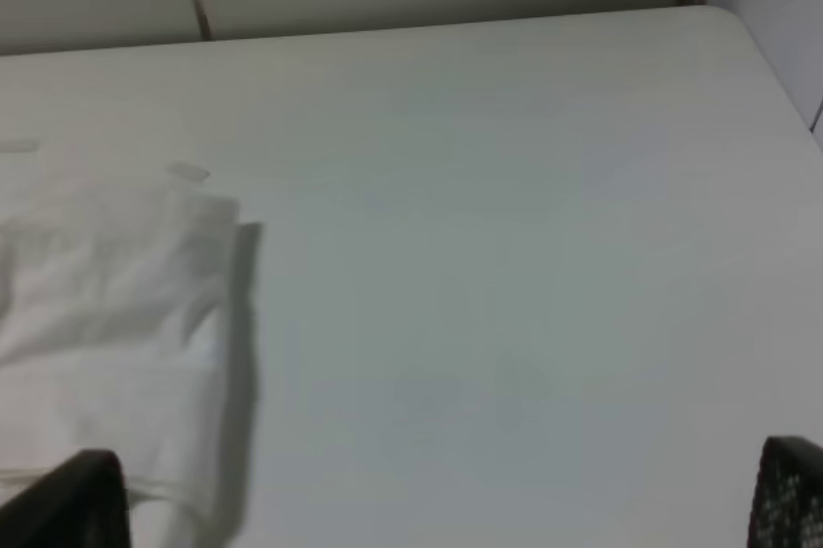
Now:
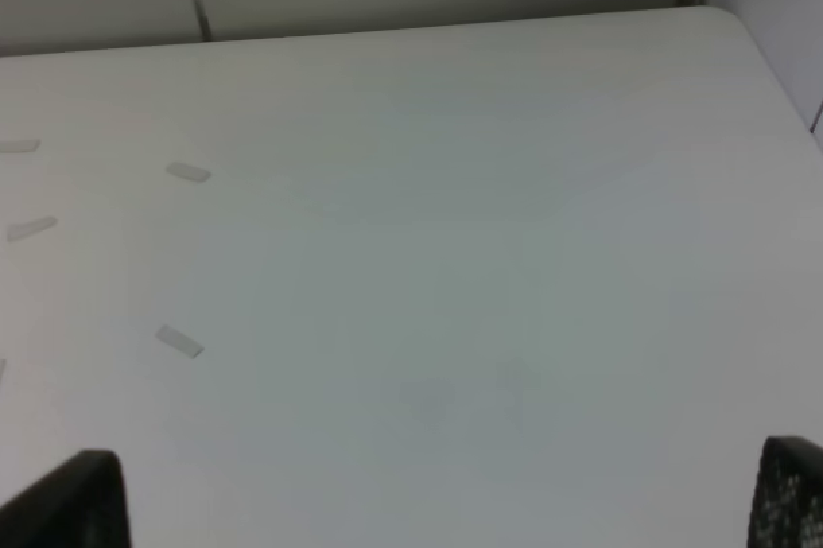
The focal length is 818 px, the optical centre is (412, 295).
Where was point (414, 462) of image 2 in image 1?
[412, 462]
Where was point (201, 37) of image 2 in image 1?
[201, 35]
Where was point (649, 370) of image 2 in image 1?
[648, 370]
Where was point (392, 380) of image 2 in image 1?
[390, 379]
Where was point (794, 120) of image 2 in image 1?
[793, 119]
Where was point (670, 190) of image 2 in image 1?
[669, 189]
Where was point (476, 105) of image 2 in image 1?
[475, 104]
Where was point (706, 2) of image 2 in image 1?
[706, 1]
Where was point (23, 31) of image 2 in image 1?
[23, 30]
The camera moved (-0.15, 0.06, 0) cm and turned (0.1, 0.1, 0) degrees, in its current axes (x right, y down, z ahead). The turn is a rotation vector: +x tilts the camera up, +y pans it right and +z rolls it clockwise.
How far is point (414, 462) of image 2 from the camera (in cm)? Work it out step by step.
In image 1: (412, 462)
Lens distortion: small
Without the rotation = (412, 462) rotated by (-0.1, -0.1, 0) degrees = (411, 463)
Shift in x = 411 - 414 = -3 px, too small to triangulate
Depth by eye ≈ 38.0 cm
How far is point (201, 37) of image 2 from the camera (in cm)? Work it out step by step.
In image 1: (201, 35)
Lens distortion: small
Without the rotation = (201, 35) rotated by (-0.1, -0.1, 0) degrees = (200, 36)
Shift in x = 200 - 201 = -1 px, too small to triangulate
Depth by eye ≈ 65.5 cm
